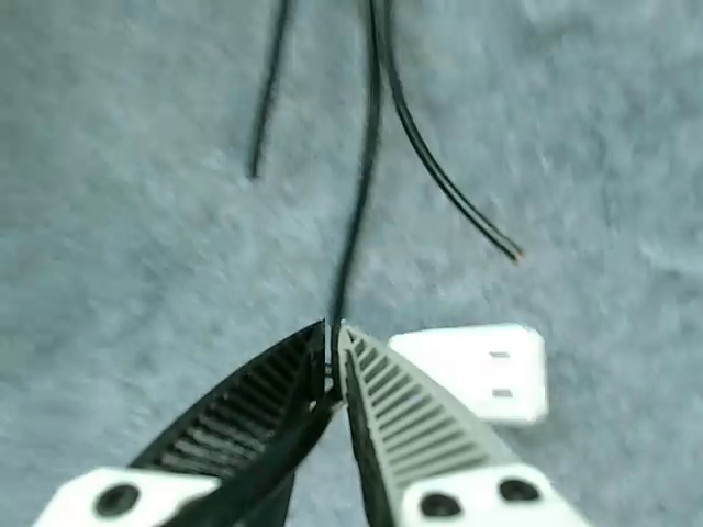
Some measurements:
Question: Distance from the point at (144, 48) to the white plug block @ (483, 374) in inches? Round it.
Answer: Approximately 6 inches

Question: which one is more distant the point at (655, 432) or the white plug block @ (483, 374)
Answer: The point at (655, 432)

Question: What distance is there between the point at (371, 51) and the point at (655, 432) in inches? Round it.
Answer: Approximately 7 inches

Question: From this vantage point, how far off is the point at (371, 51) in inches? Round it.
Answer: Approximately 6 inches

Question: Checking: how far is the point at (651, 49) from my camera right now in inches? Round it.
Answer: Approximately 6 inches

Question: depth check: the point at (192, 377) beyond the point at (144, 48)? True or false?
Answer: True

